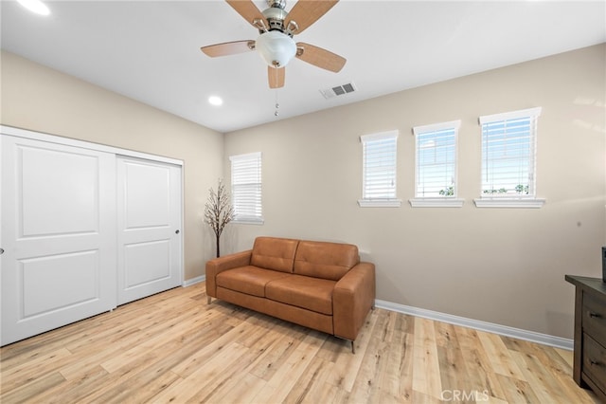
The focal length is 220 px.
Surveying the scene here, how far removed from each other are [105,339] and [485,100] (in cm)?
471

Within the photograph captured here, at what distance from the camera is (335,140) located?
10.5 feet

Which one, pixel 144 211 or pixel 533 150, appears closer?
pixel 533 150

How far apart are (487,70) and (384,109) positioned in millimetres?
1064

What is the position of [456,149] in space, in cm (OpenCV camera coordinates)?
(175, -60, 248)

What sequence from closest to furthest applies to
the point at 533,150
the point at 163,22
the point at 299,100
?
the point at 163,22 < the point at 533,150 < the point at 299,100

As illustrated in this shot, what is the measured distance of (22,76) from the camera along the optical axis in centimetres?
219

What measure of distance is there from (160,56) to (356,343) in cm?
345

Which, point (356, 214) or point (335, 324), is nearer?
point (335, 324)

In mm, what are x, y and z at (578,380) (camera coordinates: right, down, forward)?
(2063, 1338, 1641)

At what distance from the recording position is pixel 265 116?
11.8 ft

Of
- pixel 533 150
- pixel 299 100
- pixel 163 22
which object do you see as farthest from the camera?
pixel 299 100

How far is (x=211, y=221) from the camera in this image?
13.5ft

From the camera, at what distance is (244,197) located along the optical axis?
13.5 ft

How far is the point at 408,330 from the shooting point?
2.39 m

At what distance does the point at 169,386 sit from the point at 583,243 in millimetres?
3765

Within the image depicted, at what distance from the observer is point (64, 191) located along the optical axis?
8.13 feet

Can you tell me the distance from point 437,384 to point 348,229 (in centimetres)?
179

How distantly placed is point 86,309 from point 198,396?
6.95 ft

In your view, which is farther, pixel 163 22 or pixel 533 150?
pixel 533 150

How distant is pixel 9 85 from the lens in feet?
6.98

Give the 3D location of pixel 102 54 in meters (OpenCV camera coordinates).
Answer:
(-1.97, -1.45, 2.15)

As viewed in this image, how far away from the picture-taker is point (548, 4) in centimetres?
162
